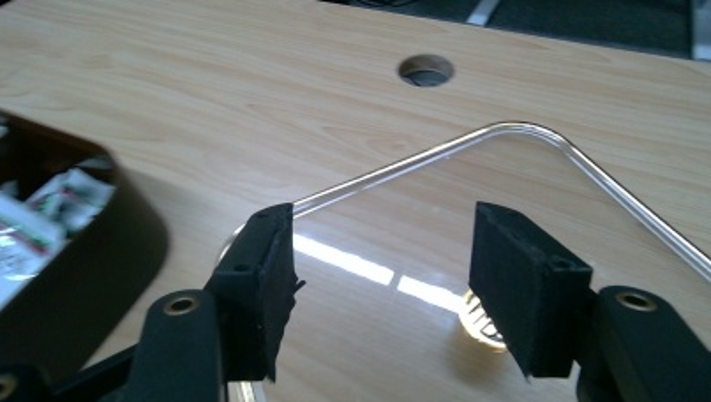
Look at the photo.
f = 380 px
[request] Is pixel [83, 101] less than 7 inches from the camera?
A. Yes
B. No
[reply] B
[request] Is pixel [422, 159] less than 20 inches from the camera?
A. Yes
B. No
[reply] A
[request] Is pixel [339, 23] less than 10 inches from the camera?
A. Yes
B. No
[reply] B
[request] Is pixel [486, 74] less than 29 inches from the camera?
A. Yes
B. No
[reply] A
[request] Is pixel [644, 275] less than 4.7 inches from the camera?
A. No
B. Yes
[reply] A
